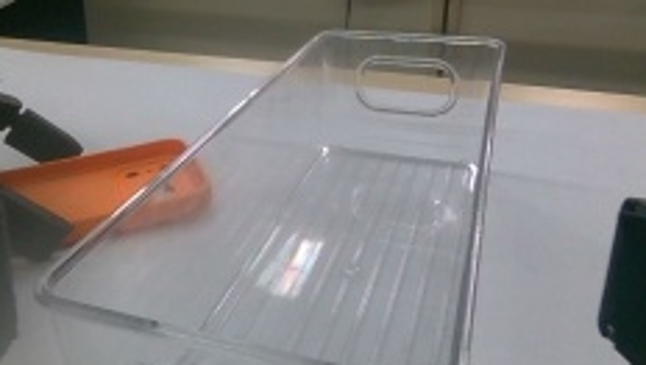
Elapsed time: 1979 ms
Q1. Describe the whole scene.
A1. A transparent, rectangular plastic container with an oval handle opening sits on a pale table. An orange object that looks like a phone case is on the left, partly seen through the container's side. Dark parts, probably of the gripper, show at the left and right edges, and beige panels are in the background.

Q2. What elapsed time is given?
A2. 1979 ms

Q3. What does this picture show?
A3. It shows an empty clear plastic bin on a pale tabletop, with an orange object beside it and dark gripper parts at the edges.

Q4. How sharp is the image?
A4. Somewhat blurry and low resolution

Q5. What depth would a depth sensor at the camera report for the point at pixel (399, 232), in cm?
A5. Roughly 29.7 cm

